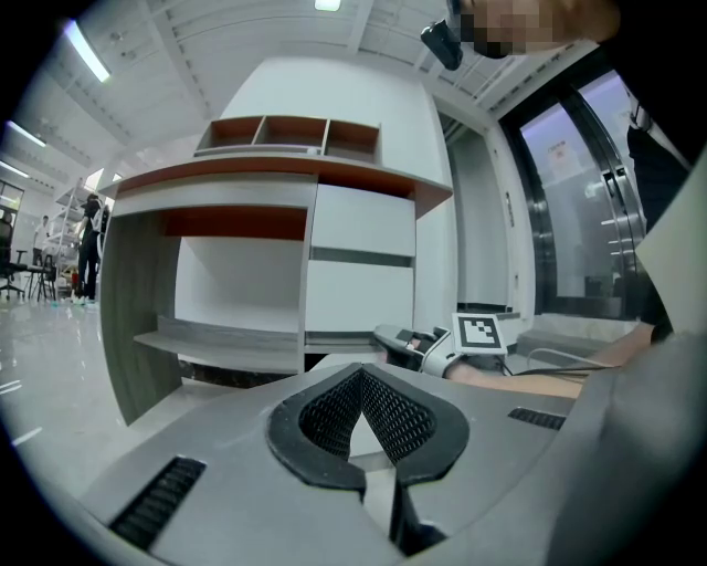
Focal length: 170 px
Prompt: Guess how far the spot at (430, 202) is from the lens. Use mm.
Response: approx. 374 mm

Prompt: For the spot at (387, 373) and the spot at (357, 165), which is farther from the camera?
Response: the spot at (357, 165)

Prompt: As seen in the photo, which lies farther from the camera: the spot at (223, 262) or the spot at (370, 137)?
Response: the spot at (370, 137)

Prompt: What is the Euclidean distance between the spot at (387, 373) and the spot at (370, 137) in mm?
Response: approx. 993 mm

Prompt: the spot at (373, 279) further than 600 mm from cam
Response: nope

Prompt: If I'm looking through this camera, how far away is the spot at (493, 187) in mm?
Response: approx. 1458 mm

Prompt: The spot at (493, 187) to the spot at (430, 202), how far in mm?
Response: approx. 1980 mm

